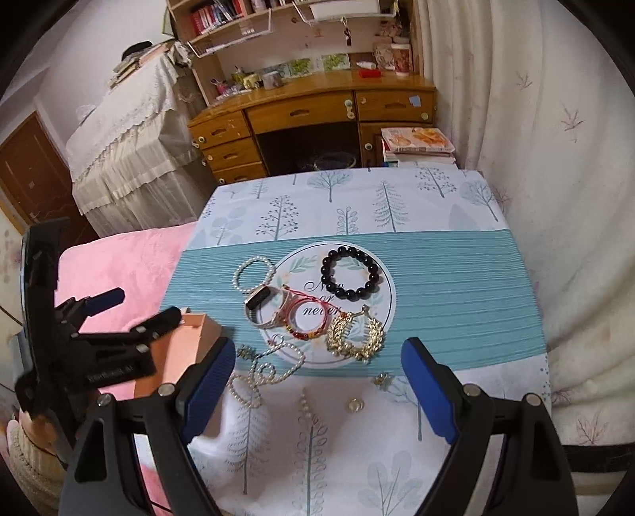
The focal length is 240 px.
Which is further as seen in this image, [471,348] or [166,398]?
[471,348]

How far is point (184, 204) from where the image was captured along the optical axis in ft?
4.236

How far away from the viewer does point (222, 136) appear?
1012 millimetres

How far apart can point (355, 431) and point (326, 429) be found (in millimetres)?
35

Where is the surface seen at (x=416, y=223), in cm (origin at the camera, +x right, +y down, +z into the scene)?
(17.0, -8.7, 39.1)

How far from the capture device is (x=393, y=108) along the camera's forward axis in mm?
814

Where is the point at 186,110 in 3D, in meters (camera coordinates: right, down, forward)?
(-0.738, -0.912, 0.985)

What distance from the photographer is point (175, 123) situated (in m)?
0.966

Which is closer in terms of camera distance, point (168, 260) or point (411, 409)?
point (411, 409)

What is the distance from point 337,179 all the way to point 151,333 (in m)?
0.461

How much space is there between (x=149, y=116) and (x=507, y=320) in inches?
63.94

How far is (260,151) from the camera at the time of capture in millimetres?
1096

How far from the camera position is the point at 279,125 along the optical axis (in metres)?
0.957

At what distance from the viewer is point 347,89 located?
778mm

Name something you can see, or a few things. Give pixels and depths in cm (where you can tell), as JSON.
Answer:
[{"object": "white pearl bracelet", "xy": [254, 274]}, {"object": "black bead bracelet", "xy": [350, 278]}, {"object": "red cord bracelet", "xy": [308, 317]}, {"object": "white tablecloth", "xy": [357, 449], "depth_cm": 22.9}]

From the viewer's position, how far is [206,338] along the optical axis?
310mm

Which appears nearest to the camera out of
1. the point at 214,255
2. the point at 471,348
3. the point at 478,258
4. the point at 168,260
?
the point at 471,348

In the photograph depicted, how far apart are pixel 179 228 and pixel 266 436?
0.741 meters
